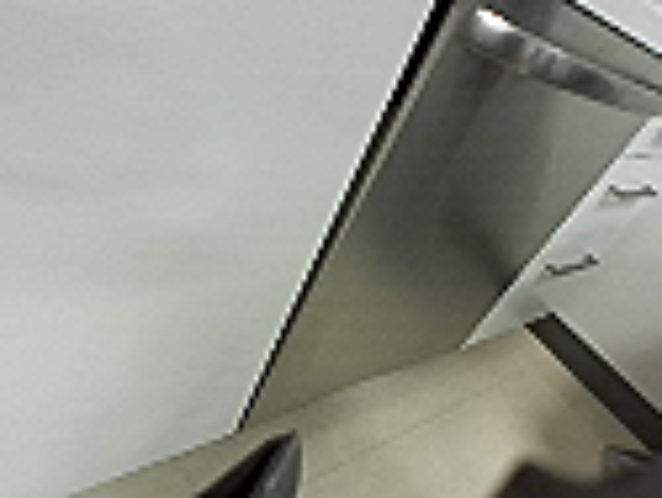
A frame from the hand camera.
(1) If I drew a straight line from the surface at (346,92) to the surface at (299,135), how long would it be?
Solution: 56 mm.
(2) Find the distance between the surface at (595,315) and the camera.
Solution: 1390 mm.
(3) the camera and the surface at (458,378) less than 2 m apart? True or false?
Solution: True.
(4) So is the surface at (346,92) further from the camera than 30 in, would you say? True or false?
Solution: False.
